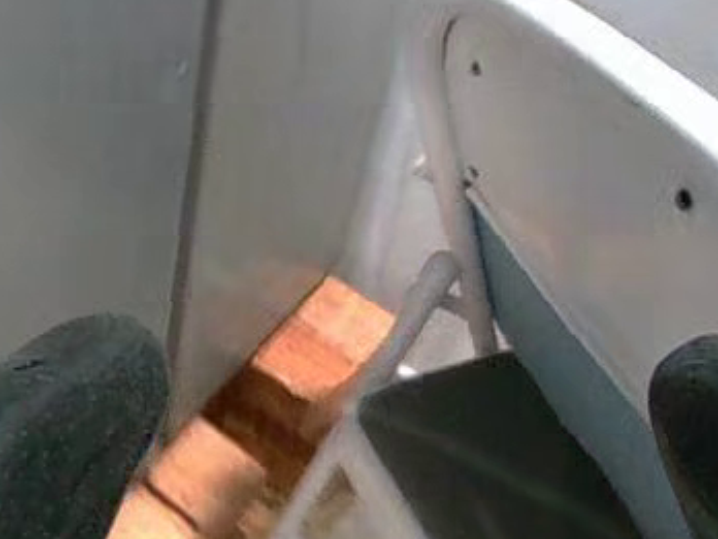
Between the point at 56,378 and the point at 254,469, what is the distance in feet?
2.451

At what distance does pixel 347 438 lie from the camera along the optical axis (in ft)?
1.935

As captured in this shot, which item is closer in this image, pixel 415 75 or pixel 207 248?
pixel 415 75

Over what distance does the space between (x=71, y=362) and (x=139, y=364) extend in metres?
0.012

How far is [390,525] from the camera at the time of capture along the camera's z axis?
533 mm

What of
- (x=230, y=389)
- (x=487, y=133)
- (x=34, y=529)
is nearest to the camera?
(x=34, y=529)

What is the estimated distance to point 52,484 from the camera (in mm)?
71

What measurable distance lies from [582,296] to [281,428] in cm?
57.8

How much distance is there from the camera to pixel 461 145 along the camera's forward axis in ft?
1.439

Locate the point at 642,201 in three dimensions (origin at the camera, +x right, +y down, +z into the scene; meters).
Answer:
(0.100, -0.024, 0.304)

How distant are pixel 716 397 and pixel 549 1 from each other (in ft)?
0.851

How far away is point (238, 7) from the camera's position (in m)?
0.528

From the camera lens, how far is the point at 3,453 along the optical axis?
64 millimetres

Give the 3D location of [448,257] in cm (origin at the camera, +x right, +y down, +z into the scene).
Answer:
(6.0, -0.8, 57.2)

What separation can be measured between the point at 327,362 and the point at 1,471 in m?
0.863

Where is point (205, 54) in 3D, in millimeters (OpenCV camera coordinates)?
(-96, -133, 526)

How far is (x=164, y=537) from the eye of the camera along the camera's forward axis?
2.282ft

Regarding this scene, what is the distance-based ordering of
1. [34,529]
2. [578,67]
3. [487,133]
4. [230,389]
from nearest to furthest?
[34,529] → [578,67] → [487,133] → [230,389]

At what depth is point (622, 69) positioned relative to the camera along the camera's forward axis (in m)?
0.287

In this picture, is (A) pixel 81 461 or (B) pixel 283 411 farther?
(B) pixel 283 411

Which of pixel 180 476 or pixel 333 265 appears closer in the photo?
pixel 180 476

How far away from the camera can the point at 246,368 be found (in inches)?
35.44

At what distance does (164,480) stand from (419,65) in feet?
1.526
